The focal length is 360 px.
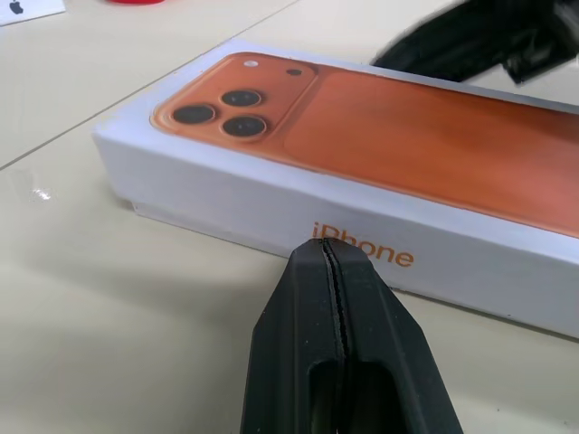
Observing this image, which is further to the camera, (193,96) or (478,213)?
(193,96)

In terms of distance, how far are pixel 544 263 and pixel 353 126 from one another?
0.068 m

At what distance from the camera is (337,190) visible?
9.6 centimetres

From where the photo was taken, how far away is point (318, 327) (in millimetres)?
61

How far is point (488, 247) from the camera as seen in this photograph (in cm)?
8.8

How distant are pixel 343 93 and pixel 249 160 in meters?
0.056

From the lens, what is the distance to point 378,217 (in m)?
0.092

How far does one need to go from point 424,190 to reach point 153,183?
0.084m

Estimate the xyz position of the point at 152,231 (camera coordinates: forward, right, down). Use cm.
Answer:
(13.9, -5.4, 0.5)

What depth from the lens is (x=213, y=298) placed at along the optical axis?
0.116 meters

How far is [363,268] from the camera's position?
2.97 inches

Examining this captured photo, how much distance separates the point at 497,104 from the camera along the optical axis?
0.140 meters

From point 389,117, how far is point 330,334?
91 millimetres

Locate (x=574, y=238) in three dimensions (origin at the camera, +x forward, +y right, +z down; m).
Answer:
(0.087, 0.071, 0.005)

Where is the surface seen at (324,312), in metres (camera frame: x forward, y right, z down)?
(0.064, 0.006, 0.017)

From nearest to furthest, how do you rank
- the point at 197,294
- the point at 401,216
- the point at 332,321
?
the point at 332,321 → the point at 401,216 → the point at 197,294

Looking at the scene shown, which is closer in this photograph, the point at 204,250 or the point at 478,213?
the point at 478,213

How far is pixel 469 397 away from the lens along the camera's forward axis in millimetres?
97

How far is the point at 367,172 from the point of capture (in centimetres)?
10.1

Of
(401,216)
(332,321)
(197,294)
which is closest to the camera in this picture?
(332,321)

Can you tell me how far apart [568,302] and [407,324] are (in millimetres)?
60

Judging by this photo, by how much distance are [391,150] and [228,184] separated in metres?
0.051

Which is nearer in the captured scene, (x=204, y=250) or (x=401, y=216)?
(x=401, y=216)
